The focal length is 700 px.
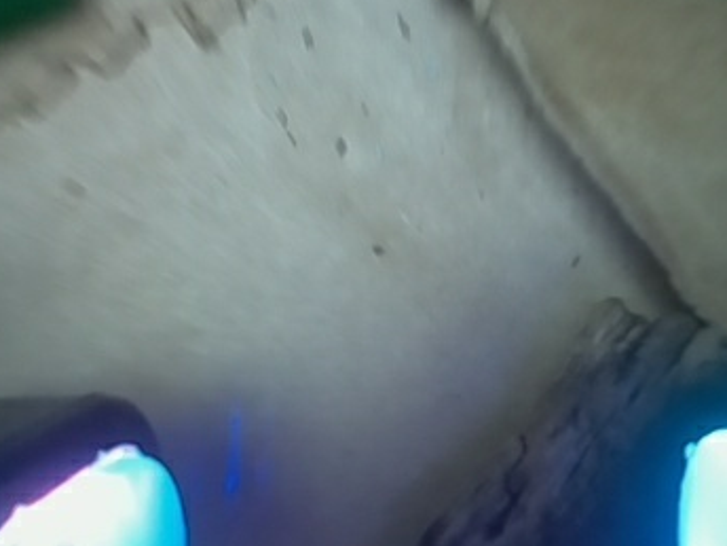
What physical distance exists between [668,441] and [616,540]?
1.4 centimetres

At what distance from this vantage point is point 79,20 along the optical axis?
0.302 feet

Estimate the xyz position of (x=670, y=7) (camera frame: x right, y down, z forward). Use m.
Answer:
(0.043, -0.036, 0.090)

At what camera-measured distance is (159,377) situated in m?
0.089

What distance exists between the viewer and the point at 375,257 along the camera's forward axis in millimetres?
91

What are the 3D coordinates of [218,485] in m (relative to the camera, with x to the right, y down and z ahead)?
(-0.018, 0.026, 0.089)

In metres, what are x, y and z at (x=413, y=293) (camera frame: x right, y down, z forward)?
(0.006, 0.003, 0.091)

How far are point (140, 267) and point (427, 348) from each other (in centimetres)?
3.8

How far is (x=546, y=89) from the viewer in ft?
0.297

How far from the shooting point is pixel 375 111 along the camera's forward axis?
9.2 centimetres

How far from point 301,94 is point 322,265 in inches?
0.91

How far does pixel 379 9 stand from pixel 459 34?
12mm

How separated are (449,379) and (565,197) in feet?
0.093

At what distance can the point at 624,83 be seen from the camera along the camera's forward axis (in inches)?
3.53

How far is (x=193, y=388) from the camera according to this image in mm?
89

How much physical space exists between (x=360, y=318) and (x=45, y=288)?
40 millimetres

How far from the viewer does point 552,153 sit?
0.092 m

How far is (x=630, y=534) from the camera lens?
8.6cm
